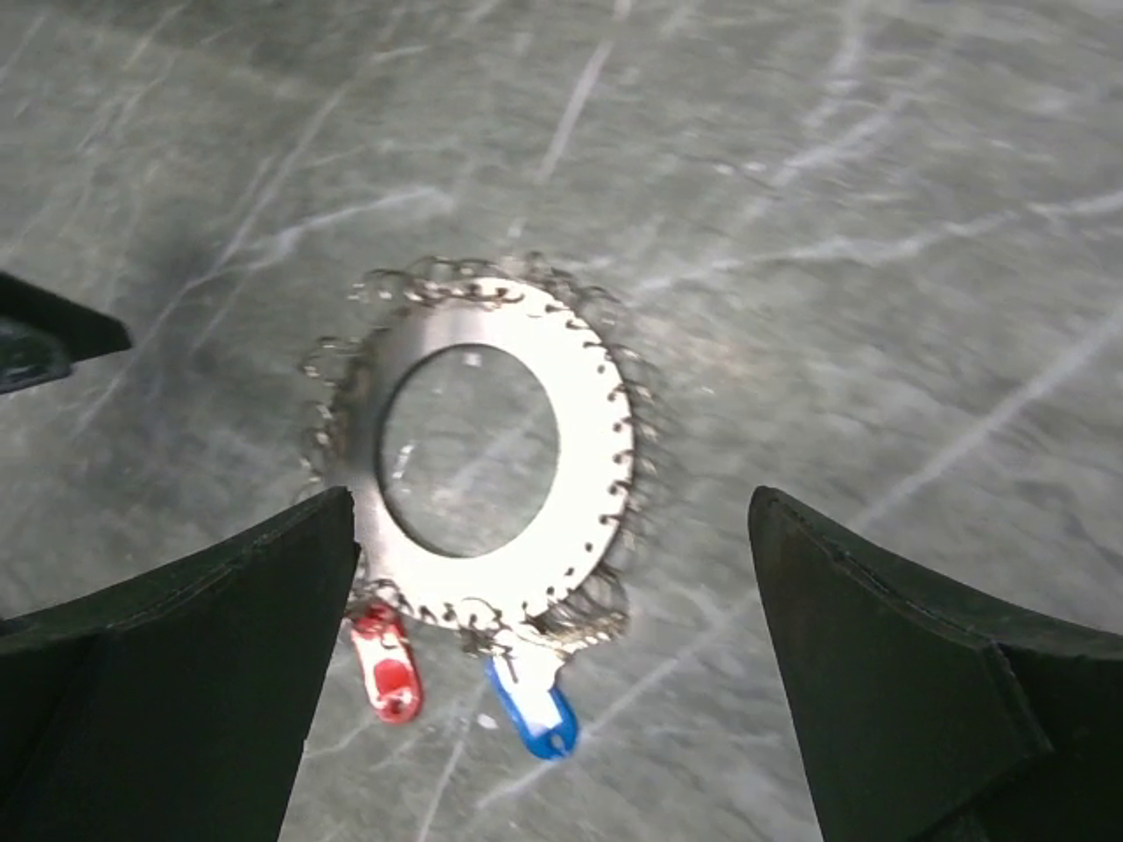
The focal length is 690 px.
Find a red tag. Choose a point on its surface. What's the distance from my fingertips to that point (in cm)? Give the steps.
Where the fingertips would meet: at (549, 503), depth ≈ 14.9 cm
Red tag: at (392, 679), depth ≈ 28.1 cm
Ahead = object depth - fingertip depth = 28.1 - 14.9 = 13.2 cm
Right of the fingertips ≈ -6.9 cm
Down from the fingertips ≈ 8.9 cm
Total distance = sqrt(ahead^2 + right^2 + down^2) = sqrt(13.2^2 + (-6.9)^2 + 8.9^2) = 17.4 cm
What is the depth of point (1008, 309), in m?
0.214
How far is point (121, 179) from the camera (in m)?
0.378
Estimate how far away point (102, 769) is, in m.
0.071
